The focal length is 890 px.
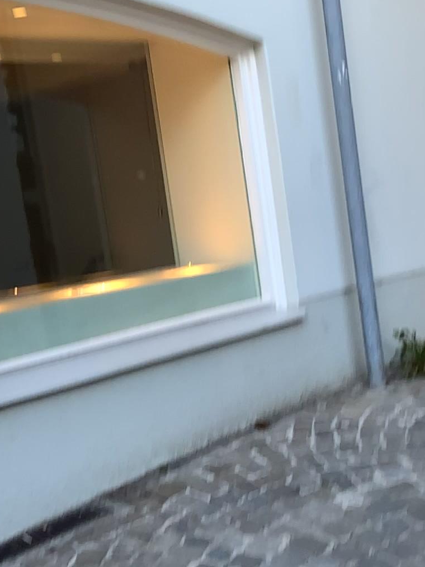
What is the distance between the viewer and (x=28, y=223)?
318 centimetres

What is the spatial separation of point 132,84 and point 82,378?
1.83m

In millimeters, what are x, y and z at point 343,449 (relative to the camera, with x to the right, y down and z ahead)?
(441, 562, 3015)

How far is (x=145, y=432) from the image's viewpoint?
3273 millimetres

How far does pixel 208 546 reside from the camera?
2577 millimetres

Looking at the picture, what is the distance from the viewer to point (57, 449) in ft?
9.99

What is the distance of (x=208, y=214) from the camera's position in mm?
4017

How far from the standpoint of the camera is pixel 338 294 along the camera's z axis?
396 cm

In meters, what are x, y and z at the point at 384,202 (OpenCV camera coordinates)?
(0.82, -0.39, 4.21)

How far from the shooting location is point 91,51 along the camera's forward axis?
401 centimetres

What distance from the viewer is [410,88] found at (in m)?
4.35

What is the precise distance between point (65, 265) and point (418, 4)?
7.71ft

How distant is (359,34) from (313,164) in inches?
27.1

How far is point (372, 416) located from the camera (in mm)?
3285

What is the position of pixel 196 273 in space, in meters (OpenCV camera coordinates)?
(-0.07, -0.04, 3.83)
